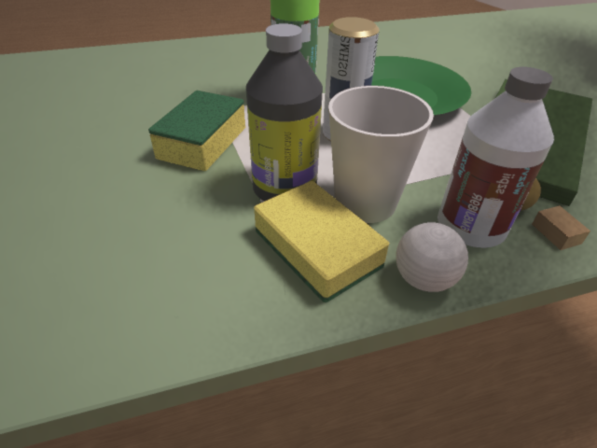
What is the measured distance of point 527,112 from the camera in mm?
326

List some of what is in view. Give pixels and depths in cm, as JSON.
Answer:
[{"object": "can", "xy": [349, 59], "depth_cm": 45.2}]

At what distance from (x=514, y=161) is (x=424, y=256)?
10.4cm

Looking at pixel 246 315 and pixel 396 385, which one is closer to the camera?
pixel 246 315

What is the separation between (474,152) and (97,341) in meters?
0.33

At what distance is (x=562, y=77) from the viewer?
682mm

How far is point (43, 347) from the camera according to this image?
1.047ft

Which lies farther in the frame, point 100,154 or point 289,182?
point 100,154

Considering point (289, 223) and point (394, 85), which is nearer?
point (289, 223)

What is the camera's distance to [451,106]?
569 millimetres

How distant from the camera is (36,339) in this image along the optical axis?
32.4 centimetres

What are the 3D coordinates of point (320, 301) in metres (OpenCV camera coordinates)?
(0.018, 0.064, 0.355)

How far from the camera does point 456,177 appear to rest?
0.38 m

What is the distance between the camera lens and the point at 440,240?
33.0 centimetres

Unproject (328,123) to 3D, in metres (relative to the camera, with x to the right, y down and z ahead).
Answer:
(0.036, -0.120, 0.514)

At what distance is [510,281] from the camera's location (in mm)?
373

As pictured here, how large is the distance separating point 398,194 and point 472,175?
70 millimetres

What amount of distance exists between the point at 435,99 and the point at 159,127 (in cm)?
38.1
